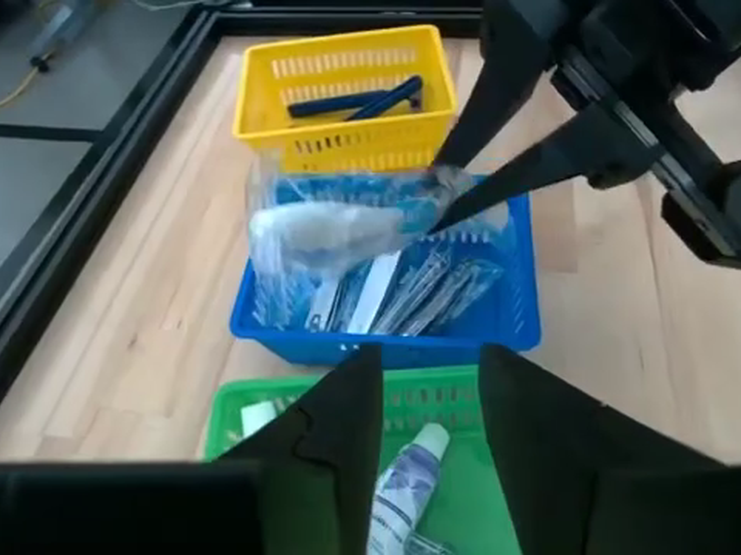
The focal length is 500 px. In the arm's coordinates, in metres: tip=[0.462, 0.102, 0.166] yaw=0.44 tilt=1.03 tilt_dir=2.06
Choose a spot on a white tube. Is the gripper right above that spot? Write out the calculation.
White tube: pixel (408, 478)
Going straight down, the gripper lands at: (442, 538)
Gap right in the picture ≈ -0.013 m
Gap up in the picture ≈ 0.018 m
Picture right, in the arm's axes = (cos(yaw), sin(yaw)) = (cos(0.44), sin(0.44)) = (0.905, 0.426)
Picture up, in the arm's axes = (-sin(yaw), cos(yaw)) = (-0.426, 0.905)
Move = gap right * picture right + gap up * picture up = -0.013 * (0.905, 0.426) + 0.018 * (-0.426, 0.905) = (-0.019, 0.011) m
New position = tip + move = (0.462, 0.102) + (-0.019, 0.011) = (0.443, 0.113) m
Length of the move = sqrt((-0.019)^2 + 0.011^2) = 0.022 m
Lined up (within 0.02 m)? 0.022 >= 0.02, so no
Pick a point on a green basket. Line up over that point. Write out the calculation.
Green basket: pixel (232, 417)
Going straight down, the gripper lands at: (442, 538)
Gap right in the picture ≈ -0.092 m
Gap up in the picture ≈ 0.041 m
Picture right, in the arm's axes = (cos(yaw), sin(yaw)) = (cos(0.44), sin(0.44)) = (0.905, 0.426)
Picture up, in the arm's axes = (-sin(yaw), cos(yaw)) = (-0.426, 0.905)
Move = gap right * picture right + gap up * picture up = -0.092 * (0.905, 0.426) + 0.041 * (-0.426, 0.905) = (-0.101, -0.002) m
New position = tip + move = (0.462, 0.102) + (-0.101, -0.002) = (0.361, 0.100) m
Length of the move = sqrt((-0.101)^2 + (-0.002)^2) = 0.101 m
Already lined up (within 0.02 m)? 0.101 >= 0.02, so no
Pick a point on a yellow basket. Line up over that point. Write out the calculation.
Yellow basket: pixel (269, 70)
Going straight down, the gripper lands at: (442, 538)
Gap right in the picture ≈ -0.116 m
Gap up in the picture ≈ 0.334 m
Picture right, in the arm's axes = (cos(yaw), sin(yaw)) = (cos(0.44), sin(0.44)) = (0.905, 0.426)
Picture up, in the arm's axes = (-sin(yaw), cos(yaw)) = (-0.426, 0.905)
Move = gap right * picture right + gap up * picture up = -0.116 * (0.905, 0.426) + 0.334 * (-0.426, 0.905) = (-0.247, 0.253) m
New position = tip + move = (0.462, 0.102) + (-0.247, 0.253) = (0.215, 0.355) m
Length of the move = sqrt((-0.247)^2 + 0.253^2) = 0.354 m
Already lined up (within 0.02 m)? 0.354 >= 0.02, so no
